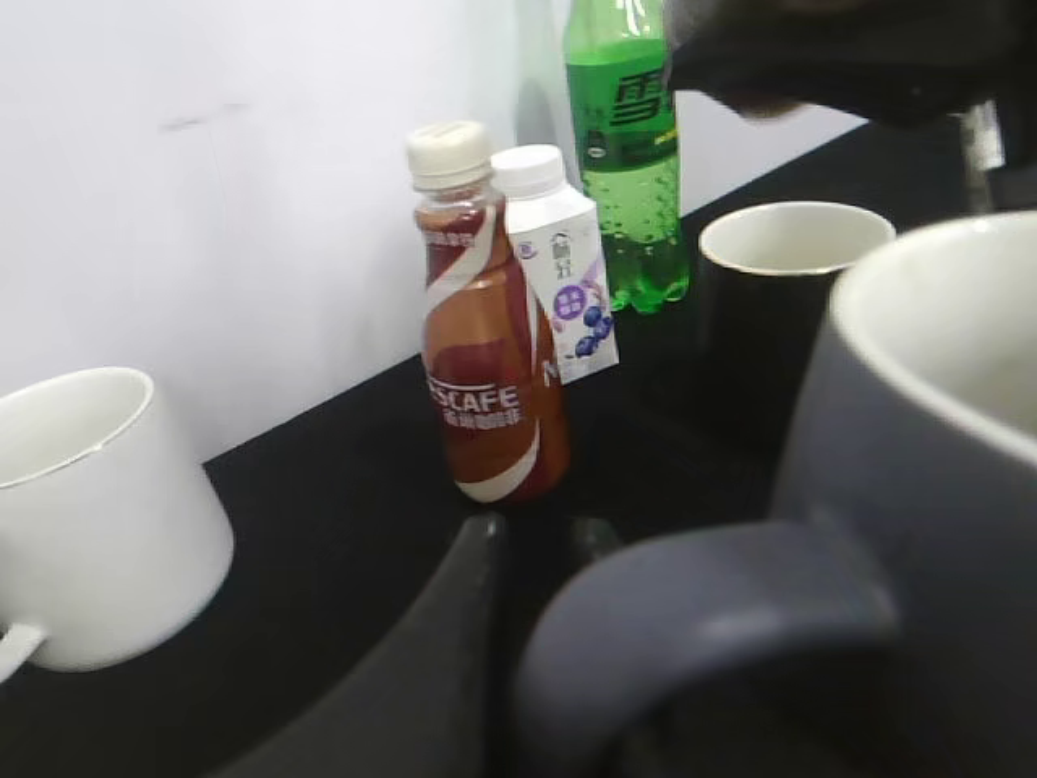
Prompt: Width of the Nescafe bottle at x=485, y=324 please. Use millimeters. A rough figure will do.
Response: Around 48 millimeters across.

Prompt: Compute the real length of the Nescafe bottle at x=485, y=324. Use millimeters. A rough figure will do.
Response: close to 159 millimeters

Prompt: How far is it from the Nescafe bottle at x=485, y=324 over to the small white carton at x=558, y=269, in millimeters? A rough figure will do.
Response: approx 106 millimeters

